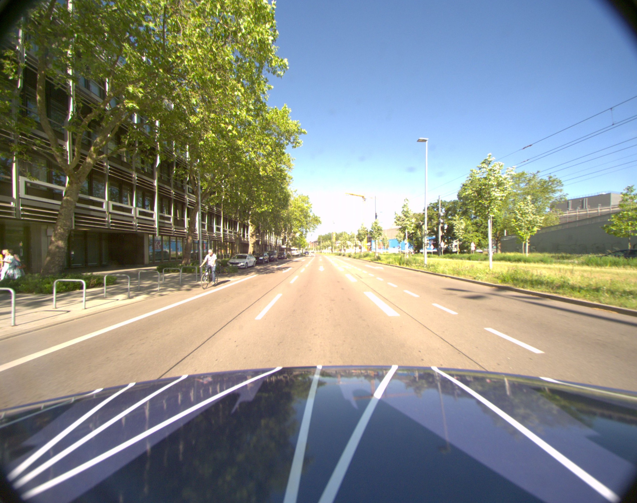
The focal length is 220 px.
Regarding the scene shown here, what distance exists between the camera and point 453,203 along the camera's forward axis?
2069 inches

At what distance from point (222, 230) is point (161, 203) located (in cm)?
1267

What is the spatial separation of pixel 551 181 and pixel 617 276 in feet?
191

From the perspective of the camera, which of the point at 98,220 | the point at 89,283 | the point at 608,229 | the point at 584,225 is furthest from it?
the point at 584,225

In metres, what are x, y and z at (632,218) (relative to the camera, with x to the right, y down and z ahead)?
(32.39, -3.62, 23.18)

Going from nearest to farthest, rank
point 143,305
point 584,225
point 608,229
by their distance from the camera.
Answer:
point 143,305 → point 608,229 → point 584,225

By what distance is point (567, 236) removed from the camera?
1400 inches

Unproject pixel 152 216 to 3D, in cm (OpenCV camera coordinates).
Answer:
(-1678, -380, 2244)

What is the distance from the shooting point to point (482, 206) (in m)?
11.6

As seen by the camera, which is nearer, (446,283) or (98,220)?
(446,283)

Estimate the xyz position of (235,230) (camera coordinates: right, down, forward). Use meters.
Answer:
(-17.08, -4.82, 45.21)

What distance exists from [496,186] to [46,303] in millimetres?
18029

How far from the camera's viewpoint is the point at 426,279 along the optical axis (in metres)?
11.7

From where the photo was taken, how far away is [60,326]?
5493 millimetres

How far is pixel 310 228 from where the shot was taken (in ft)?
191

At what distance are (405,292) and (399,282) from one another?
2657 mm

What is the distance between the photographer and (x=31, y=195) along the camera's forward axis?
42.7 ft

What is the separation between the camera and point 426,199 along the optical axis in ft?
48.2

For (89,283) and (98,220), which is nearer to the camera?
(89,283)

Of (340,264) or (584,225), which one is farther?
(584,225)

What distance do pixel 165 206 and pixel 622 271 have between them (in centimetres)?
3670

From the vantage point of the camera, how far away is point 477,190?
39.2 feet

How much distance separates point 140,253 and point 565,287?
28.7 meters
